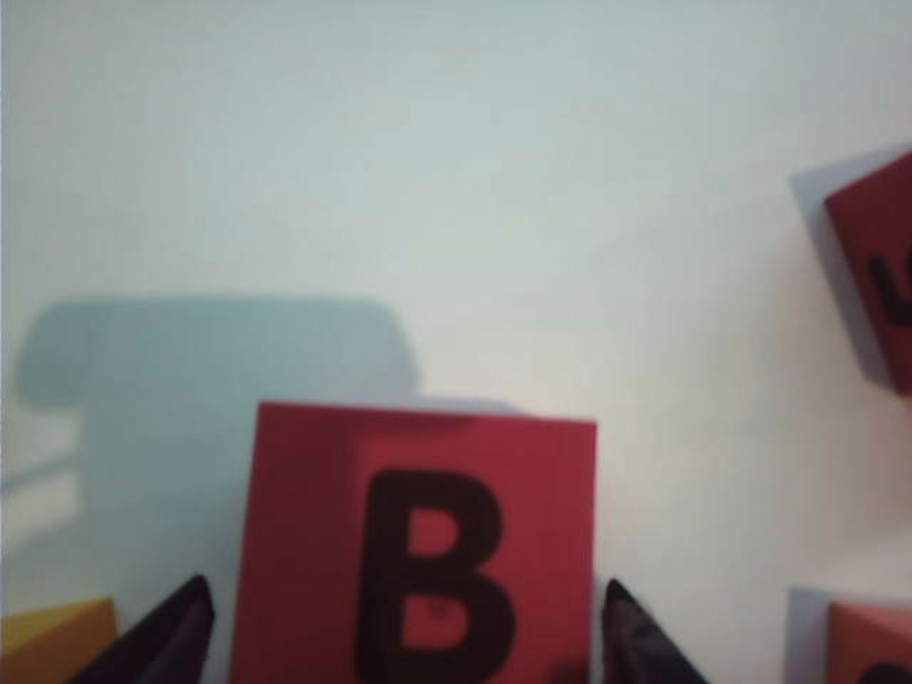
Query: Please report the distance between the fingertips and the yellow block. Answer in inches.
Result: It's 2.8 inches.
